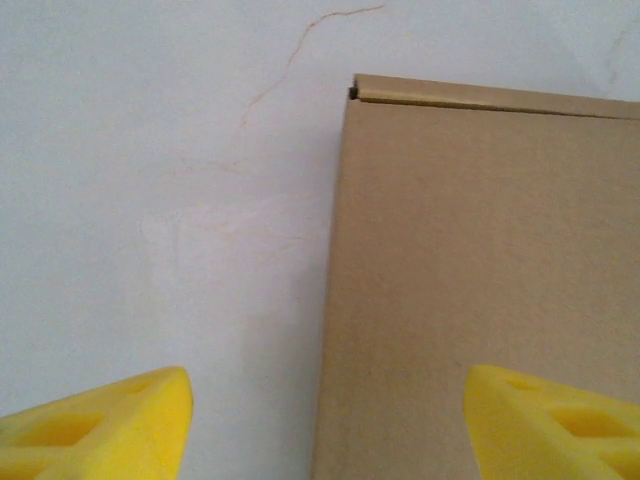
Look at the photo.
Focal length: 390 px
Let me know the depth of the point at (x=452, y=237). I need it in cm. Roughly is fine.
14 cm
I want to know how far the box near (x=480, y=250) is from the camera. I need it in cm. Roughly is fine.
14 cm
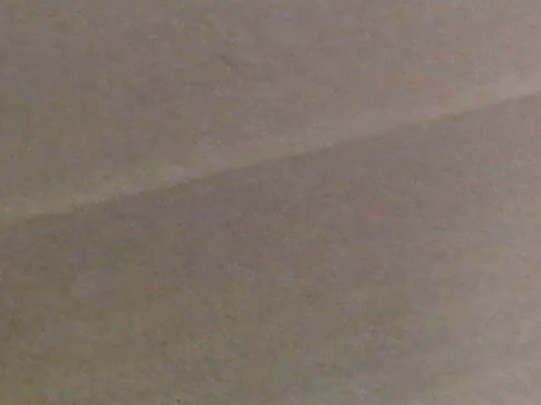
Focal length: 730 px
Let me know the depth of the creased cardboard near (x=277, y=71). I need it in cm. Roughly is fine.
10 cm
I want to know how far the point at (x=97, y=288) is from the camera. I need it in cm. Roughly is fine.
10 cm
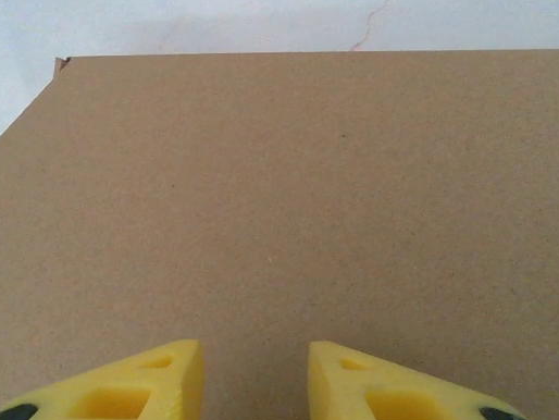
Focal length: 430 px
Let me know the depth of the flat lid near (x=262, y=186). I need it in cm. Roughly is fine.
15 cm
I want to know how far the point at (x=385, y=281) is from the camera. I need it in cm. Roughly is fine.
11 cm
